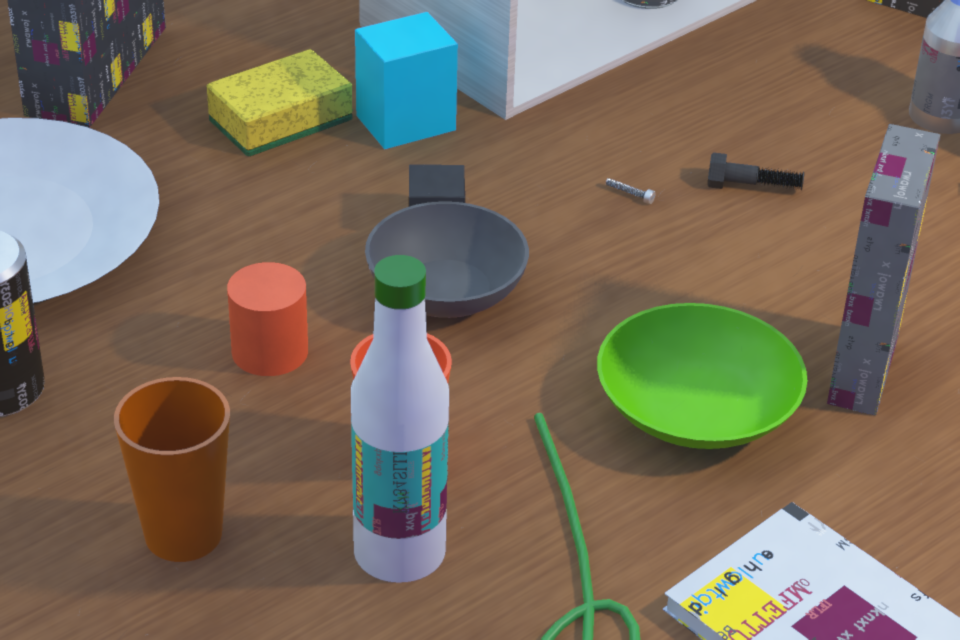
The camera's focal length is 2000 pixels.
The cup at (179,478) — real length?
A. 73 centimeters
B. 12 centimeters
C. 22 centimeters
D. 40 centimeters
B.
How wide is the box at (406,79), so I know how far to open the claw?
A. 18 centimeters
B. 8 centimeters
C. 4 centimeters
B.
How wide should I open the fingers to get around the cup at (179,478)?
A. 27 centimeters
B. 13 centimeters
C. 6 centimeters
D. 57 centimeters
C.
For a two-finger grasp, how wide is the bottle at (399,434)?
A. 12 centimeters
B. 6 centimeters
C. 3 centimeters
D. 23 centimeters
B.
